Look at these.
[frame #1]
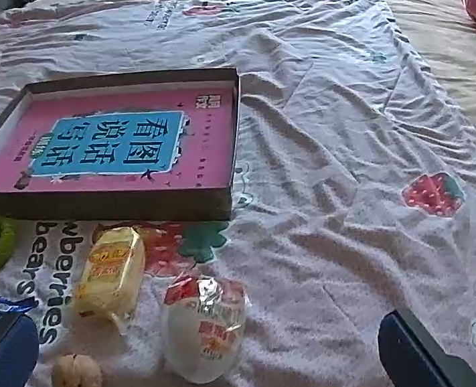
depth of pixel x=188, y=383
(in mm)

234 mm

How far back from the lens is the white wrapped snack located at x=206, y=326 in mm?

223 mm

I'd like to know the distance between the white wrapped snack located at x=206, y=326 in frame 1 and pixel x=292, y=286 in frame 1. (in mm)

96 mm

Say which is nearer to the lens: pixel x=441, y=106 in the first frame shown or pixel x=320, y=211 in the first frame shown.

pixel x=320, y=211 in the first frame shown

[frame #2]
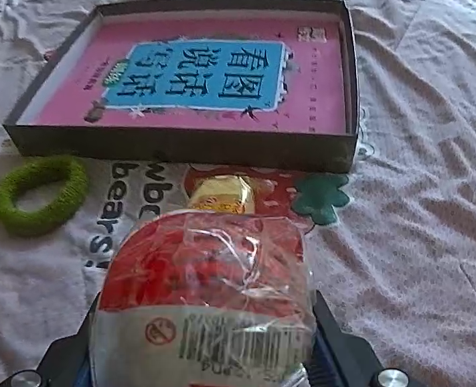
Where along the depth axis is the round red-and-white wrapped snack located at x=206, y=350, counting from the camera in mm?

72 mm

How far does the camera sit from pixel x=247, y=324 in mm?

75 mm

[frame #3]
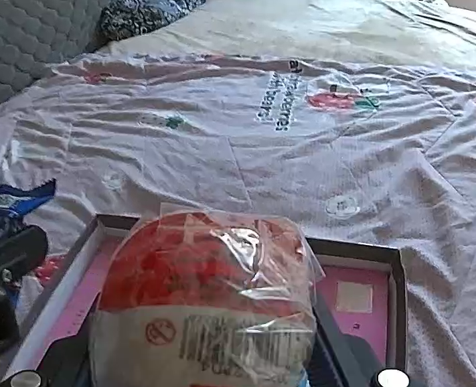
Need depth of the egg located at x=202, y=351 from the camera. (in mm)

71 mm

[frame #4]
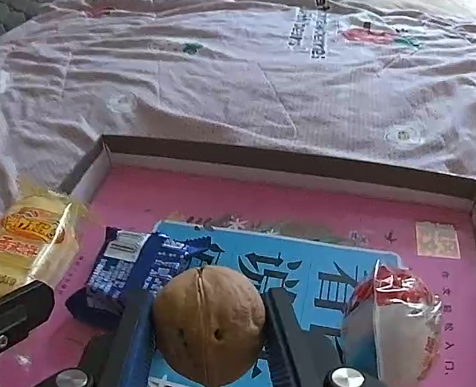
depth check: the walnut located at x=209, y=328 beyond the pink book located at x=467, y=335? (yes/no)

no

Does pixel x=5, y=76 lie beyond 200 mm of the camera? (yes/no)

yes

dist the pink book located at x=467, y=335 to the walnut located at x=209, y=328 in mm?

185 mm

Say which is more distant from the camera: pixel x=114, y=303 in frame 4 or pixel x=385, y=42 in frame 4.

pixel x=385, y=42 in frame 4

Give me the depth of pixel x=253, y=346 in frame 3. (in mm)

73 mm

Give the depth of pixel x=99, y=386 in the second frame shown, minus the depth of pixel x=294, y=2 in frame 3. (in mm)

-1170 mm

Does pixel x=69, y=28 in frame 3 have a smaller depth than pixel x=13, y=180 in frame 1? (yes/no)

no

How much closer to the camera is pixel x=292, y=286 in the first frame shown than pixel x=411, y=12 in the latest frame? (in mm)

323 mm

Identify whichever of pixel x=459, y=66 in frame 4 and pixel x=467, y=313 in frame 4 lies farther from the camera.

pixel x=459, y=66 in frame 4

